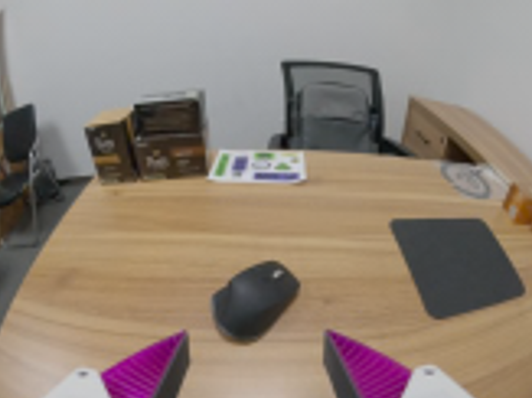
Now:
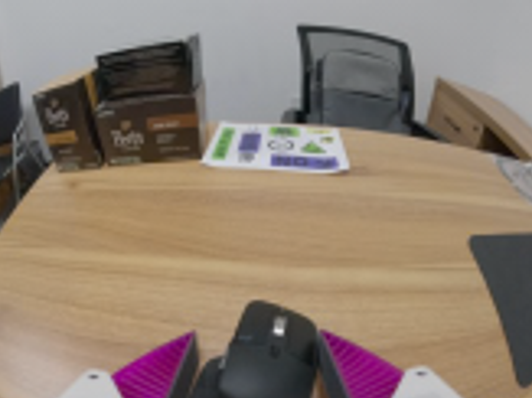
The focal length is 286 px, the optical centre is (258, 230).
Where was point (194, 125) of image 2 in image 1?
[202, 154]
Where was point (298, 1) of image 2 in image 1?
[285, 33]
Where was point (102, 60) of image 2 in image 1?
[139, 107]
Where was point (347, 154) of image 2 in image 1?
[307, 170]
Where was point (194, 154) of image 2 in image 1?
[202, 173]
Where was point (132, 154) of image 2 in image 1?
[159, 172]
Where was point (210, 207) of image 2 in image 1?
[214, 205]
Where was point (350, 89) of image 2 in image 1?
[325, 116]
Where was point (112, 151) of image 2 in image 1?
[145, 170]
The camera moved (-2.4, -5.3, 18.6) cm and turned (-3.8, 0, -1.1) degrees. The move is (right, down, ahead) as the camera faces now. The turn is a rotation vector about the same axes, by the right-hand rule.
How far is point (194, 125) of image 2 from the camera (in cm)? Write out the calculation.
Match in image 1: (202, 154)
Lens distortion: too large to triangulate
Depth by eye ≈ 34.7 cm
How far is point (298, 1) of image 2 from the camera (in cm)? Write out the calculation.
Match in image 1: (285, 33)
Lens distortion: too large to triangulate
Depth by eye ≈ 106.1 cm
